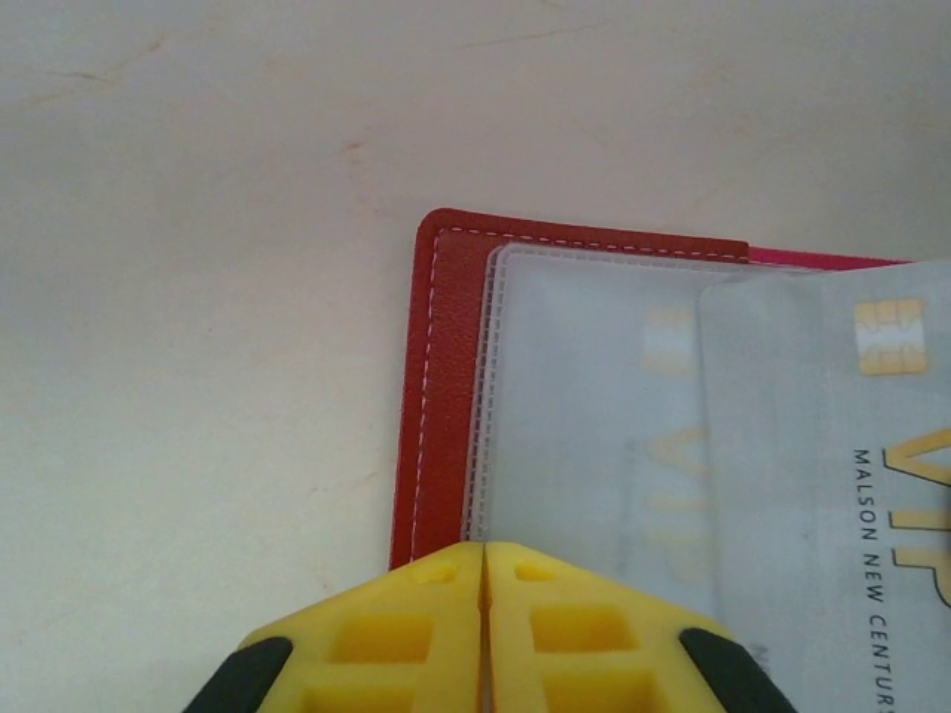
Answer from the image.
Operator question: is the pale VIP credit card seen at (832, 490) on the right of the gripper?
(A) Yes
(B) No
(A)
